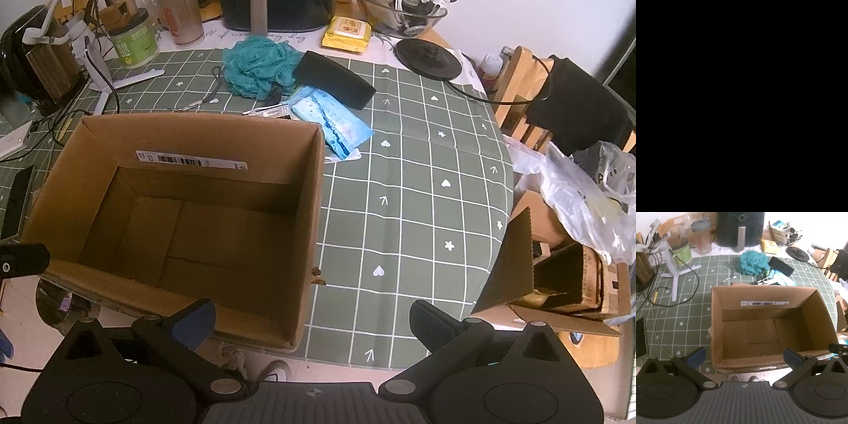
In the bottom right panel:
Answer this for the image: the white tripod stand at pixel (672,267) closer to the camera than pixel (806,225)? yes
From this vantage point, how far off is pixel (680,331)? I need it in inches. It's 14.4 inches away.
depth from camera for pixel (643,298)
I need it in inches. Its depth is about 16.1 inches.
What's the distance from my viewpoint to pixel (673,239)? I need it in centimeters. It's 36.6 centimeters away.
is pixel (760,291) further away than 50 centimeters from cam no
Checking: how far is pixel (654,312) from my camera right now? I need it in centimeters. The depth is 39.0 centimeters.
